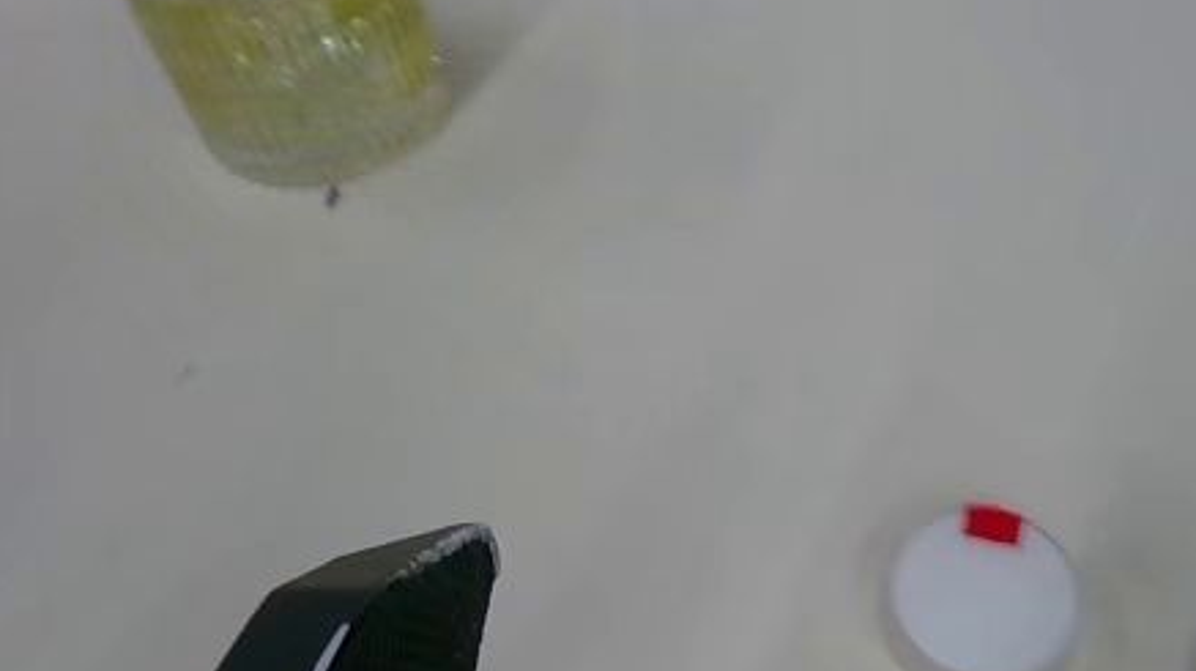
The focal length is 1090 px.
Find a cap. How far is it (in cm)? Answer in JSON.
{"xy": [986, 601], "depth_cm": 20.7}
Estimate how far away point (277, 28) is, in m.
0.25
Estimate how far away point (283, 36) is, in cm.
25.1
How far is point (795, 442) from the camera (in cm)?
23.6
